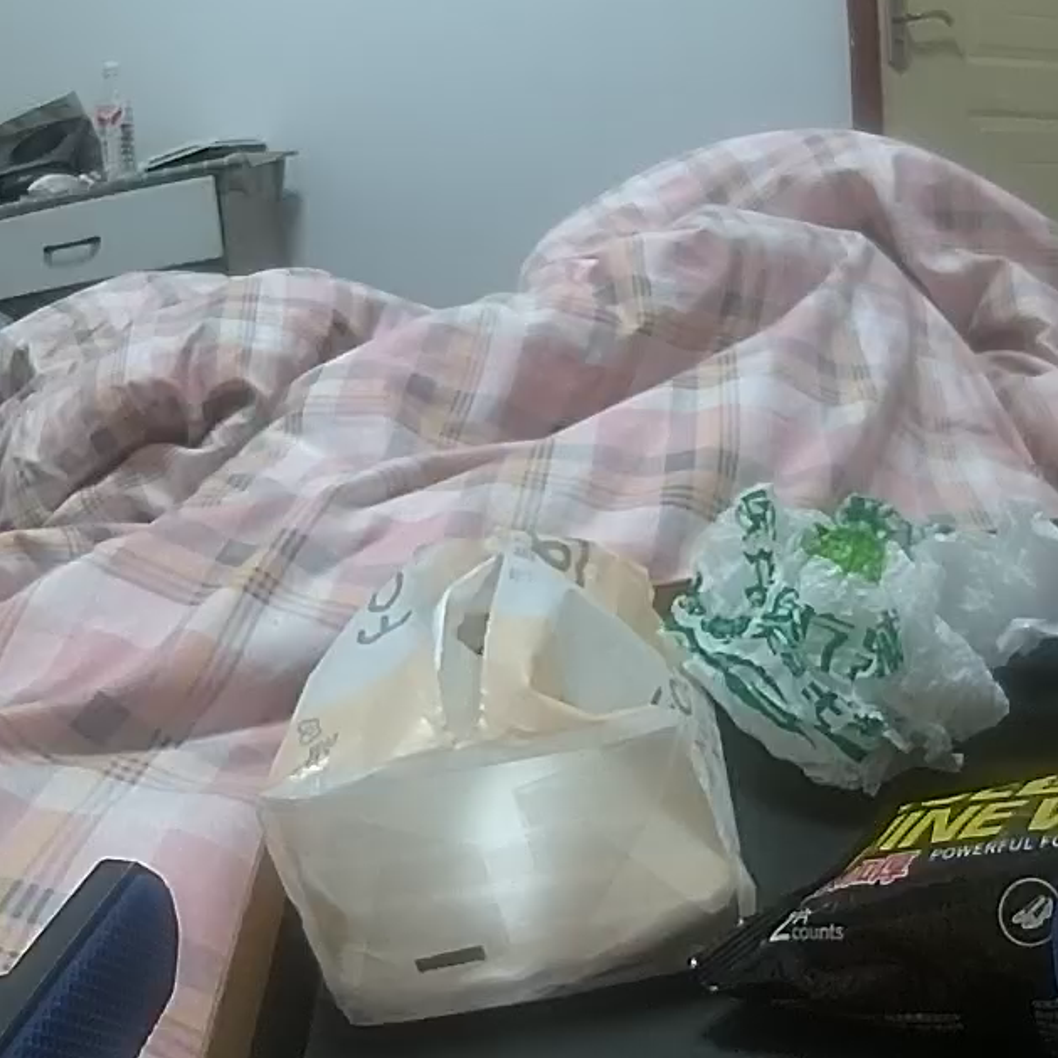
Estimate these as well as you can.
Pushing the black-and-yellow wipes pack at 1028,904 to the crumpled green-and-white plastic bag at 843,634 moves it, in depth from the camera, farther
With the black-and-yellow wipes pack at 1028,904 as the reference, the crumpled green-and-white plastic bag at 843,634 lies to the left in the picture.
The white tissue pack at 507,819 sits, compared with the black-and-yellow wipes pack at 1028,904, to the left in the photo.
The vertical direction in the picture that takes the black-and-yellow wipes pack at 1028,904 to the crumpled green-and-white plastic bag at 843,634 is up.
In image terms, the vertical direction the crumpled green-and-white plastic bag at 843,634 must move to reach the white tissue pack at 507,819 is down.
